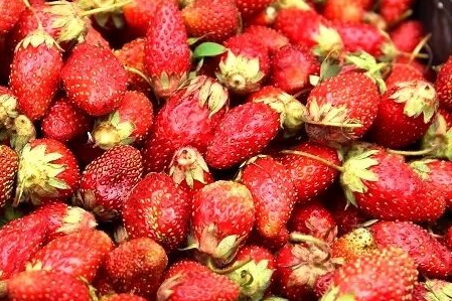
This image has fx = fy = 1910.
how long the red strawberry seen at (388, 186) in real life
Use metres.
0.037 m
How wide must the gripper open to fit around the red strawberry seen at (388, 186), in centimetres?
2.2 cm
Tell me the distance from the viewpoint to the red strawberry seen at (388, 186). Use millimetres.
643 mm
